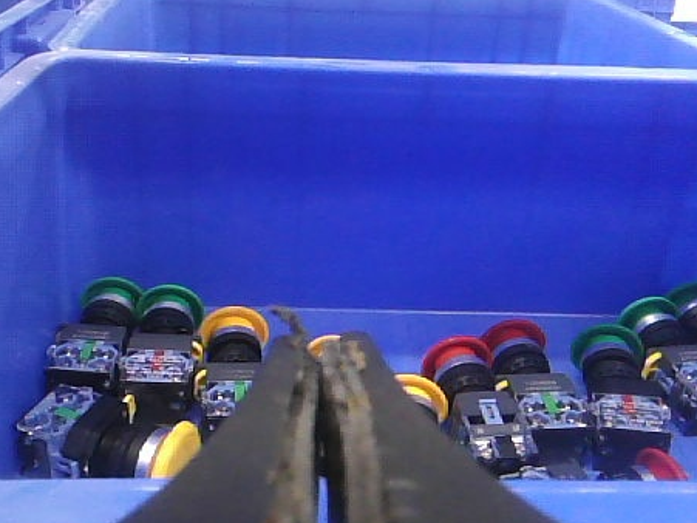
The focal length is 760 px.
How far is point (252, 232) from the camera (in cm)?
45.2
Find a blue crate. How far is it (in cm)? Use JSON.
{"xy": [158, 10], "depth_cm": 69.9}
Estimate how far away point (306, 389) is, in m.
0.104
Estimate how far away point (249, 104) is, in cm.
41.9
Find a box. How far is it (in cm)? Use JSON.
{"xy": [410, 203], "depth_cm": 44.9}
